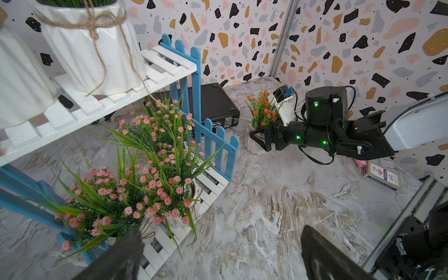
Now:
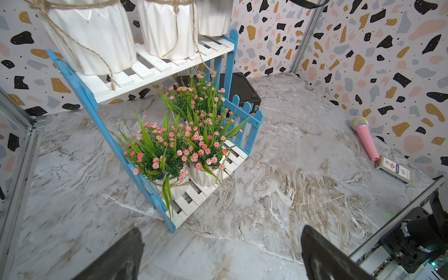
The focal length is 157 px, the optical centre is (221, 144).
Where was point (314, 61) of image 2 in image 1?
[292, 64]
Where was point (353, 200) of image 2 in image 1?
[344, 217]
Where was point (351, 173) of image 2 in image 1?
[339, 184]
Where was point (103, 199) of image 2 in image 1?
[51, 259]
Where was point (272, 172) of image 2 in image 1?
[255, 195]
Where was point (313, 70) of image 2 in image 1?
[292, 73]
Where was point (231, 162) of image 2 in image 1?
[210, 191]
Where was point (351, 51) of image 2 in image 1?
[328, 52]
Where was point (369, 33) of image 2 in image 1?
[344, 34]
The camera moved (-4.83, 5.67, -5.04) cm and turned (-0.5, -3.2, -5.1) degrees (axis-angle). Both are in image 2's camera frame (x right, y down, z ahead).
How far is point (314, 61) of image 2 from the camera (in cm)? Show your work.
In image 1: (292, 64)
Lens distortion: small, but non-square pixels can throw off triangulation
Depth by eye ~ 81.4 cm
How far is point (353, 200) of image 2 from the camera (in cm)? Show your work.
In image 1: (344, 217)
Lens distortion: small, but non-square pixels can throw off triangulation
Depth by eye ~ 45.0 cm
